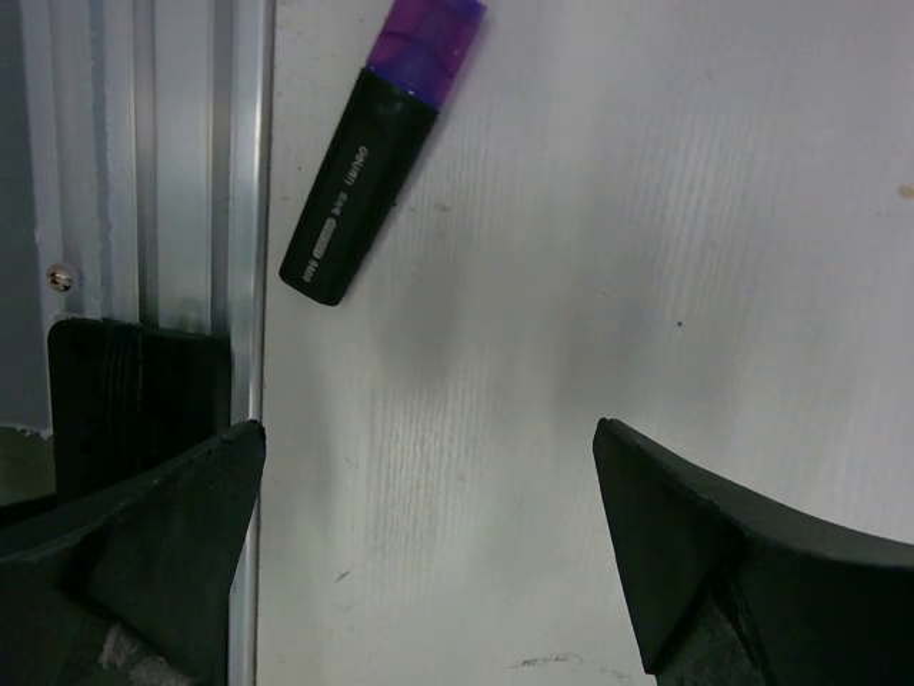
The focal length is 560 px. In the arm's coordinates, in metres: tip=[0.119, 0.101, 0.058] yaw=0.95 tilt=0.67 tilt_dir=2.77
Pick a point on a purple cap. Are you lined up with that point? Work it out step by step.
Purple cap: at (426, 36)
Where the gripper would land if lowered straight down: (467, 391)
Gap right in the image: about -0.010 m
Gap up in the image: about 0.110 m
Image right, in the arm's axes = (cos(yaw), sin(yaw)) = (cos(0.95), sin(0.95)) = (0.582, 0.813)
Image up, in the arm's axes = (-sin(yaw), cos(yaw)) = (-0.813, 0.582)
Move = gap right * image right + gap up * image up = -0.010 * (0.582, 0.813) + 0.110 * (-0.813, 0.582) = (-0.095, 0.056) m
New position = tip + move = (0.119, 0.101) + (-0.095, 0.056) = (0.024, 0.157) m
Length of the move = sqrt((-0.095)^2 + 0.056^2) = 0.110 m
Lined up (within 0.02 m)? 0.110 >= 0.02, so no
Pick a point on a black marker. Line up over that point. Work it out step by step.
Black marker: at (404, 82)
Where the gripper would land if lowered straight down: (467, 391)
Gap right in the image: about -0.015 m
Gap up in the image: about 0.097 m
Image right, in the arm's axes = (cos(yaw), sin(yaw)) = (cos(0.95), sin(0.95)) = (0.582, 0.813)
Image up, in the arm's axes = (-sin(yaw), cos(yaw)) = (-0.813, 0.582)
Move = gap right * image right + gap up * image up = -0.015 * (0.582, 0.813) + 0.097 * (-0.813, 0.582) = (-0.088, 0.044) m
New position = tip + move = (0.119, 0.101) + (-0.088, 0.044) = (0.031, 0.145) m
Length of the move = sqrt((-0.088)^2 + 0.044^2) = 0.098 m
Already lined up (within 0.02 m)? 0.098 >= 0.02, so no
